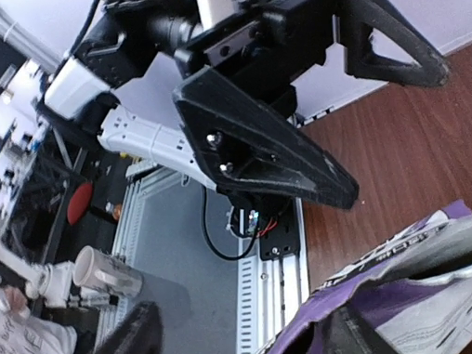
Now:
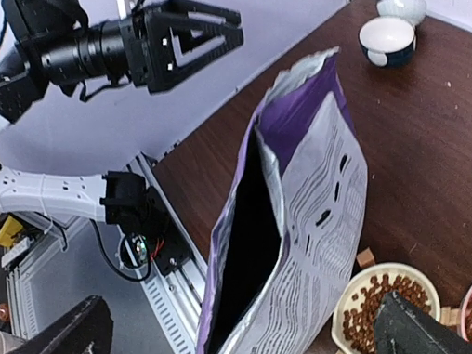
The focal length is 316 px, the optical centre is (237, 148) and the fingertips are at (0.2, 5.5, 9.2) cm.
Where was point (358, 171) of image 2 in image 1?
out of view
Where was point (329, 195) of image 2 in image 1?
[430, 346]
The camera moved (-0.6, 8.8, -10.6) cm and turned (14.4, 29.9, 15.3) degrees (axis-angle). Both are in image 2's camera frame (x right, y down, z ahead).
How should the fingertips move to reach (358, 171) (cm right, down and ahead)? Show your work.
Same point in image 1: out of view, so can't triangulate
Estimated depth ≈ 30.6 cm
Right of the camera ≈ 12.3 cm
Down from the camera ≈ 2.3 cm
Offset = (right, down, depth) - fingertips = (12.3, 2.3, 30.6) - (0.2, 5.5, 9.2) = (12.1, -3.2, 21.4) cm
Would closing now pinch that exact spot? no
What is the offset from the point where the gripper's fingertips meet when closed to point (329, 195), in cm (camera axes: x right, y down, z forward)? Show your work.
Same point in image 1: (430, 346)
Lens distortion: too large to triangulate
Estimated depth ≈ 26.0 cm
Right of the camera ≈ 7.8 cm
Down from the camera ≈ 4.0 cm
Offset = (right, down, depth) - fingertips = (7.8, 4.0, 26.0) - (0.2, 5.5, 9.2) = (7.6, -1.5, 16.8) cm
Would closing now pinch that exact spot? no
